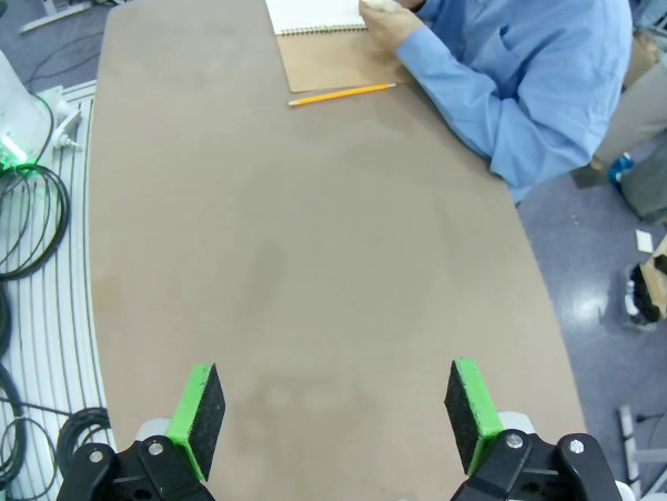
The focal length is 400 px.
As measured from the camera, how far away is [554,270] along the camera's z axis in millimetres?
1550

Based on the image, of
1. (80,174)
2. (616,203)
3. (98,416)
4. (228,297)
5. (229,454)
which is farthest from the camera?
(616,203)

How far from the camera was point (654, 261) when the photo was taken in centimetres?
161.5

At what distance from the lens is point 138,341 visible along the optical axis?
428 millimetres

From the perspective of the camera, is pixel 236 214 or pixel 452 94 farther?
pixel 452 94

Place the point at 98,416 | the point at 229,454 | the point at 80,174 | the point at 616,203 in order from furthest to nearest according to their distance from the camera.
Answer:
the point at 616,203
the point at 80,174
the point at 98,416
the point at 229,454

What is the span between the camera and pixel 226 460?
1.303 ft

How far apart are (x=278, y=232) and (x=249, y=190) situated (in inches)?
2.76

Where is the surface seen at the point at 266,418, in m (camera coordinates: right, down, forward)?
(-0.075, 0.186, 0.420)

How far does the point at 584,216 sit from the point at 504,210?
1.477 m

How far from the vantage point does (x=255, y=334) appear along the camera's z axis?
45.1cm

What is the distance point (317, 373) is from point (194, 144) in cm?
34.5

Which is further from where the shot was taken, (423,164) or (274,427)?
(423,164)

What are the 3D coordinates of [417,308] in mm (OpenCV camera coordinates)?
(104, 71, 486)

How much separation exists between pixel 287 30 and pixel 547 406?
708mm

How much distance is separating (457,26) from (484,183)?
341 millimetres

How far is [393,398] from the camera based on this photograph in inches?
17.51

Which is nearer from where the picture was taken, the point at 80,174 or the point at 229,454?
the point at 229,454

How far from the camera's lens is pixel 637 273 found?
4.869ft

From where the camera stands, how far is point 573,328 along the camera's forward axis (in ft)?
4.836

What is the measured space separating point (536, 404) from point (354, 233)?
1.096ft

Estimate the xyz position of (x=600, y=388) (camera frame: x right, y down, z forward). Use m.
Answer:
(1.155, 0.591, 1.401)

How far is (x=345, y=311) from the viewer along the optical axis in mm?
474
